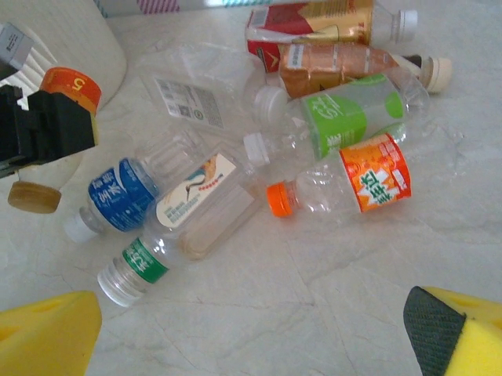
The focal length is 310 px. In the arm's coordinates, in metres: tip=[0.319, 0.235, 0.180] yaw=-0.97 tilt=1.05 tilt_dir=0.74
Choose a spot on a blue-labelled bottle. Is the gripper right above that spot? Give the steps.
Blue-labelled bottle: pixel (121, 193)
Where the gripper would land: (306, 354)
Gap right in the picture ≈ -0.151 m
Gap up in the picture ≈ 0.131 m
Picture right, in the arm's axes = (cos(yaw), sin(yaw)) = (cos(-0.97), sin(-0.97)) = (0.565, -0.825)
Picture up, in the arm's axes = (-sin(yaw), cos(yaw)) = (0.825, 0.565)
Move = gap right × picture right + gap up × picture up = -0.151 × (0.565, -0.825) + 0.131 × (0.825, 0.565) = (0.023, 0.199) m
Goal = tip + move = (0.319, 0.235) + (0.023, 0.199) = (0.342, 0.434) m
Distance to move = √(0.023² + 0.199²) = 0.200 m
Lined up (within 0.02 m)? 0.200 ≥ 0.02, so no
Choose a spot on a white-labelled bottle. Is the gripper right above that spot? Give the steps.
White-labelled bottle: pixel (218, 195)
Where the gripper would land: (306, 354)
Gap right in the picture ≈ -0.056 m
Gap up in the picture ≈ 0.116 m
Picture right, in the arm's axes = (cos(yaw), sin(yaw)) = (cos(-0.97), sin(-0.97)) = (0.565, -0.825)
Picture up, in the arm's axes = (-sin(yaw), cos(yaw)) = (0.825, 0.565)
Move = gap right × picture right + gap up × picture up = -0.056 × (0.565, -0.825) + 0.116 × (0.825, 0.565) = (0.064, 0.112) m
Goal = tip + move = (0.319, 0.235) + (0.064, 0.112) = (0.383, 0.347) m
Distance to move = √(0.064² + 0.112²) = 0.129 m
Lined up (within 0.02 m)? 0.129 ≥ 0.02, so no
